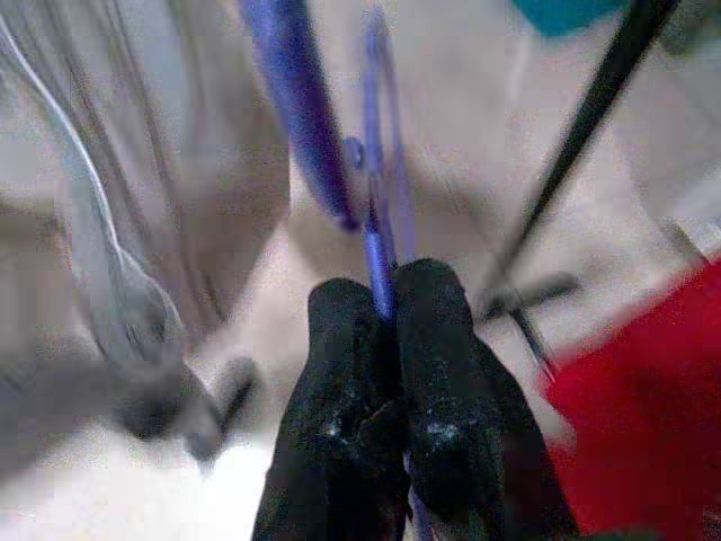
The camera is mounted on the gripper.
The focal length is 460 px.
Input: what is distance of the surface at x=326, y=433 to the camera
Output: 6.0 cm.
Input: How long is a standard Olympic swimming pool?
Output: 50 metres
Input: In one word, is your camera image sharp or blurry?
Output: Blurry
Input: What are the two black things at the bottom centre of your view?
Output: Gripper fingers
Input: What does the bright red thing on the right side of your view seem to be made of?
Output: It seems to be made of fabric.
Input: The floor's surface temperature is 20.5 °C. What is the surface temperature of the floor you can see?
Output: 20.5 °C
